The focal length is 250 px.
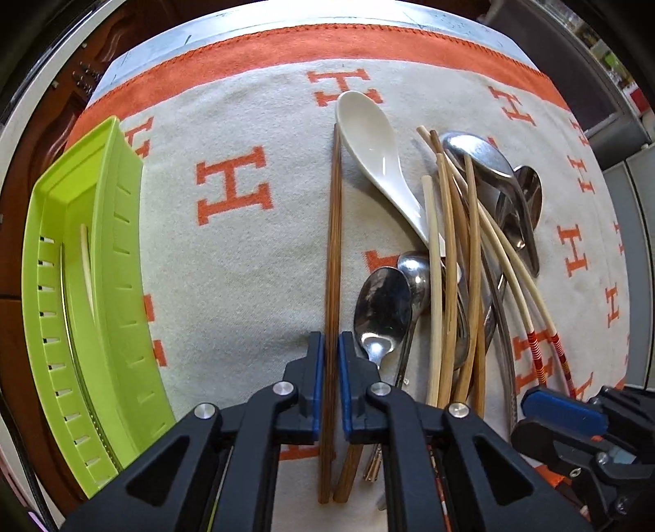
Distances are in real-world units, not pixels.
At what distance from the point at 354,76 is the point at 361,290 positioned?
6.34 inches

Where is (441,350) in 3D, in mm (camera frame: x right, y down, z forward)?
(58, 37, 114)

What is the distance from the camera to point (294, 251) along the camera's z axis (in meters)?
0.132

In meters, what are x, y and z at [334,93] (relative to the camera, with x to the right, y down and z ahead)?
(0.006, -0.131, 0.144)

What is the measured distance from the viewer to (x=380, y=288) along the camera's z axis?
0.121 metres

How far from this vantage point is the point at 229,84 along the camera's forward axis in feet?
0.467

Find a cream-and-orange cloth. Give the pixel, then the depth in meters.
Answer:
(245, 254), 0.131 meters

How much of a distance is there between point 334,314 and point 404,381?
2.18 inches

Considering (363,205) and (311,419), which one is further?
(363,205)

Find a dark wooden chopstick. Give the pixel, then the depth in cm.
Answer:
(334, 228), 13.3 cm

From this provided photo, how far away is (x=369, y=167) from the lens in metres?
0.126

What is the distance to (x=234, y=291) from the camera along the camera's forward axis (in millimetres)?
129

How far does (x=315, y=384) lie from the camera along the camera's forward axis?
8.3 centimetres

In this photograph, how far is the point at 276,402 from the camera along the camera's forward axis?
7.3 cm

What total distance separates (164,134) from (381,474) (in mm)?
280

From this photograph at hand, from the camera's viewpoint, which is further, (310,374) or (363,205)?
(363,205)

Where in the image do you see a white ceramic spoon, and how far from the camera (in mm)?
(375, 147), 129 mm

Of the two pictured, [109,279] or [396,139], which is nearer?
[109,279]

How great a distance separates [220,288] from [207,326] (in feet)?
0.075

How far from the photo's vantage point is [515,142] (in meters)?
0.147

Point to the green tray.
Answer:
(90, 286)
